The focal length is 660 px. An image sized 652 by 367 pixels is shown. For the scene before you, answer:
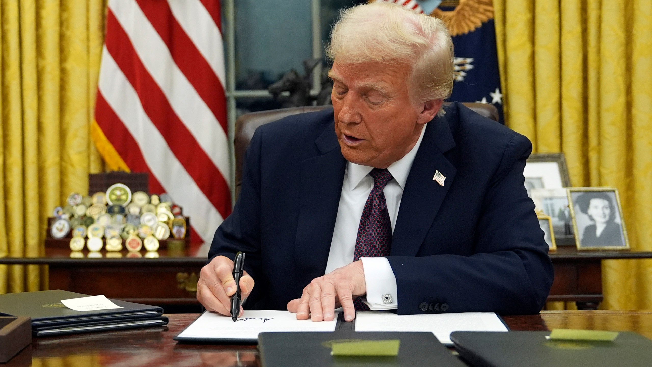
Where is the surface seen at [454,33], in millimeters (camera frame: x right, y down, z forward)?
(635, -738, 3229)

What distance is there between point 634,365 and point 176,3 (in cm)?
298

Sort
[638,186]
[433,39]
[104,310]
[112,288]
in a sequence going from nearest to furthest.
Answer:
[104,310], [433,39], [112,288], [638,186]

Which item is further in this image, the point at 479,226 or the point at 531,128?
the point at 531,128

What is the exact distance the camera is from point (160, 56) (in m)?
3.27

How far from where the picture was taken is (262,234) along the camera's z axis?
1744 mm

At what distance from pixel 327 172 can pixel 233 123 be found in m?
1.91

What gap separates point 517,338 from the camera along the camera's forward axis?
938 millimetres

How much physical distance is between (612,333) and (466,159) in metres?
0.84

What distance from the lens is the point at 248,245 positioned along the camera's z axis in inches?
70.4

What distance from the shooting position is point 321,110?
221 centimetres

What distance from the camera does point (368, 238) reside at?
1640 millimetres

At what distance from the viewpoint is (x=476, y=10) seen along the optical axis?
126 inches

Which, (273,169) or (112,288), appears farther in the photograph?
(112,288)

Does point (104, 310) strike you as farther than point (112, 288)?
No

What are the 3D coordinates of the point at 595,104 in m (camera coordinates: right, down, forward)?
(1.29, -0.38, 3.12)

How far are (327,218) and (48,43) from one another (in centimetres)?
219

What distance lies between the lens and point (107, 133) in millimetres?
3217

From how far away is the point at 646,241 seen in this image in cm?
303

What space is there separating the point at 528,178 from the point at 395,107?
1406 mm

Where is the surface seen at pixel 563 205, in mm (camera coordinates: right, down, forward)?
(994, 90, 2748)

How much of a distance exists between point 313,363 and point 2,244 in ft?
9.39

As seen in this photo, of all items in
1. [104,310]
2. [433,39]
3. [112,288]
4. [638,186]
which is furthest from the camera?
[638,186]
